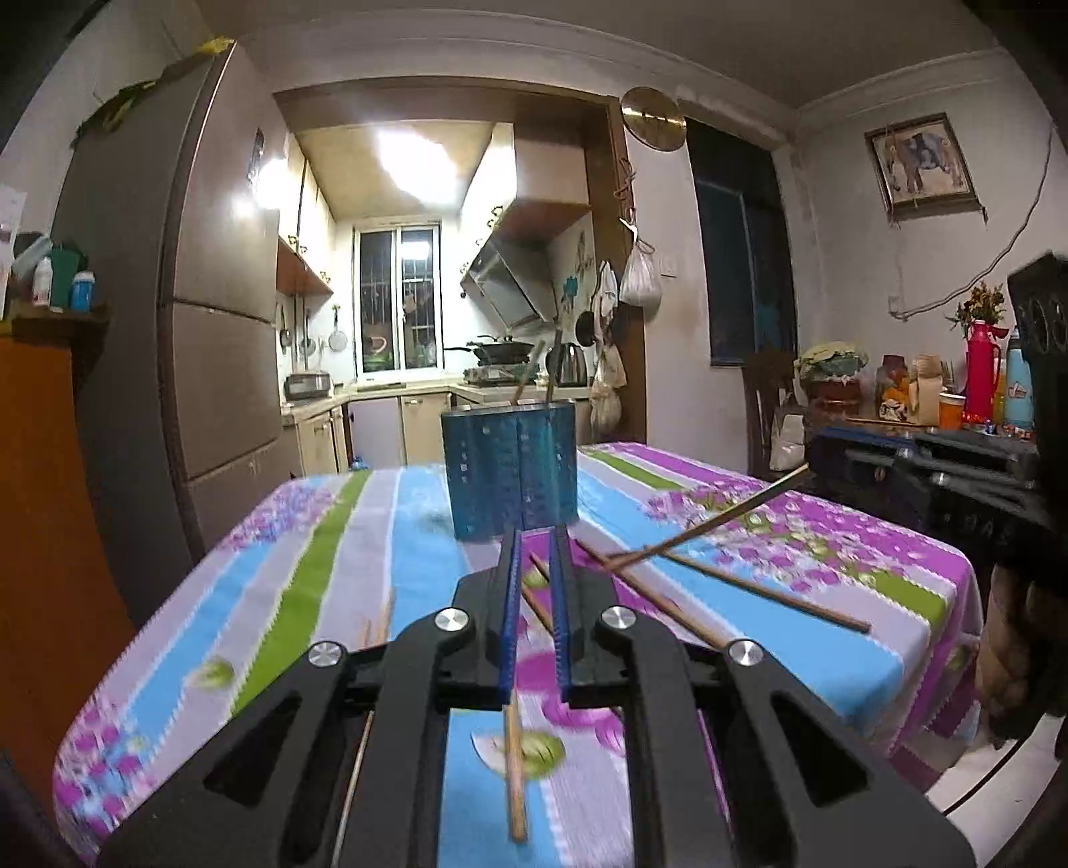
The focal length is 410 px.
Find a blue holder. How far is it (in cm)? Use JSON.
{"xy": [509, 459], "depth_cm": 42.5}
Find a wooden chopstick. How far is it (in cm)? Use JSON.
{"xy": [513, 730], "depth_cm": 17.7}
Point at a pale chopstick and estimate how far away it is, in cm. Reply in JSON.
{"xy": [751, 585], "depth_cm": 28.7}
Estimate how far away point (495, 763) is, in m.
0.15
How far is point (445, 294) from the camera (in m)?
3.38
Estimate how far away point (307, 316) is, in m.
2.94
